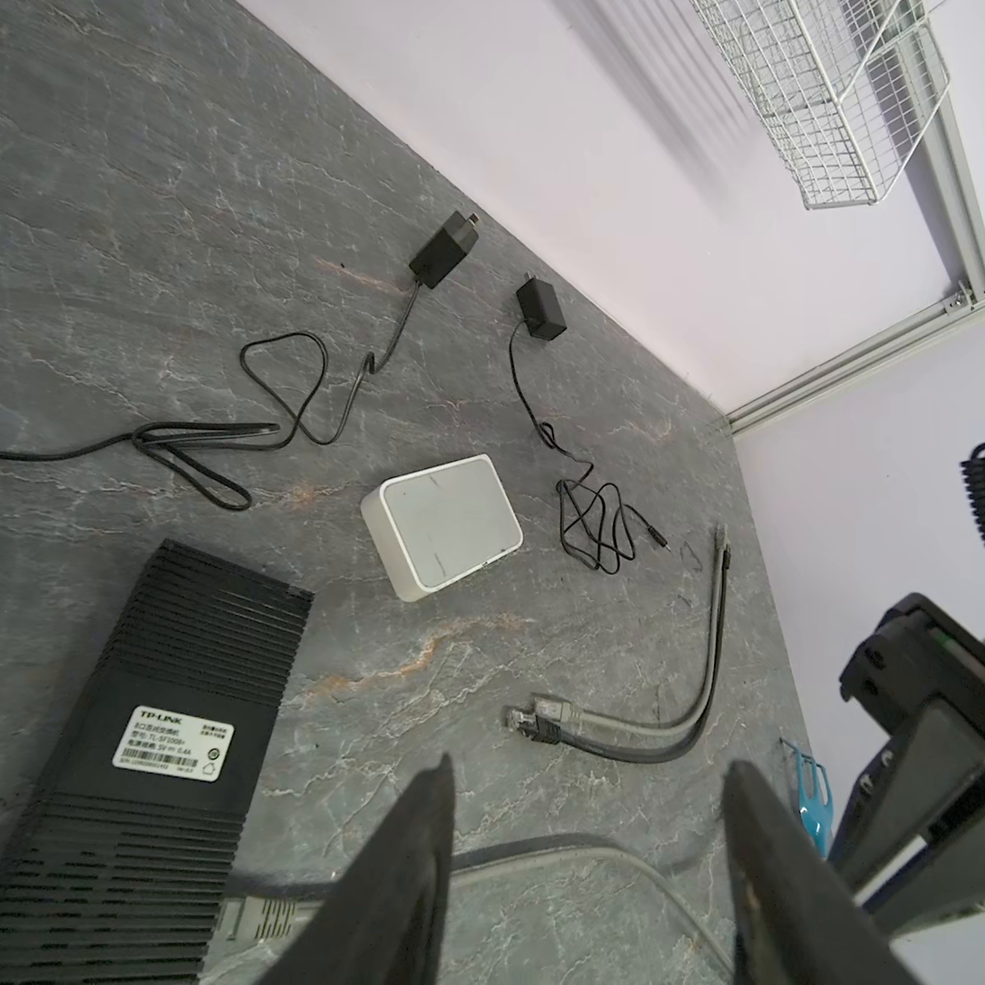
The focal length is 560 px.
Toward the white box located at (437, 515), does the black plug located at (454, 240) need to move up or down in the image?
down
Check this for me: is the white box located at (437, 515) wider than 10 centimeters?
no
